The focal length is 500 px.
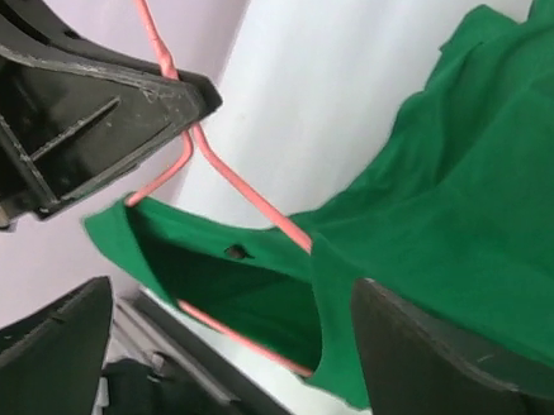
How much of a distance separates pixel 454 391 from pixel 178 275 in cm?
22.5

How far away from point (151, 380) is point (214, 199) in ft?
0.960

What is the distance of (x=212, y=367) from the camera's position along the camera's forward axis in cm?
66.2

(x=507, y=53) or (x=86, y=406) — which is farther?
(x=507, y=53)

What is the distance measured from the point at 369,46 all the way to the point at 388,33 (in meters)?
0.027

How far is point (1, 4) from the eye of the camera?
0.694 ft

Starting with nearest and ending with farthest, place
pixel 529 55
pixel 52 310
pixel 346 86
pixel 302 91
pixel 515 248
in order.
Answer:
pixel 52 310 < pixel 515 248 < pixel 529 55 < pixel 346 86 < pixel 302 91

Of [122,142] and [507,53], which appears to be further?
[507,53]

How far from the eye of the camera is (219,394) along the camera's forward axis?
0.622 meters

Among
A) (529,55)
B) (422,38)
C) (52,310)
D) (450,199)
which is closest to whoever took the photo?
(52,310)

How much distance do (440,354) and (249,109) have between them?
0.707m

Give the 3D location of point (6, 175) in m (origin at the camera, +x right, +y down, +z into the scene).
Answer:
(-0.120, -0.015, 0.211)

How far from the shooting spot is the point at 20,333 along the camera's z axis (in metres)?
0.094

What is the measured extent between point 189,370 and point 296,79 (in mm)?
433

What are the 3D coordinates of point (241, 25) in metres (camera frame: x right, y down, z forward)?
(-0.062, -0.311, 0.859)

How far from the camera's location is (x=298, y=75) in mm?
707

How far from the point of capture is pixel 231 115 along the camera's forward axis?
80.1 centimetres

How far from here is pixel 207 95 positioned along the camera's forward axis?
0.190 metres

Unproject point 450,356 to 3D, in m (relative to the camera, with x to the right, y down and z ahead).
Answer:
(0.030, 0.026, 0.088)

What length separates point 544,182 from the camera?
37.9 cm

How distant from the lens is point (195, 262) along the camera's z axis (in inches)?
11.14

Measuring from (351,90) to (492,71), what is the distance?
0.211 metres

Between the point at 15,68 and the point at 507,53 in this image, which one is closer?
the point at 15,68
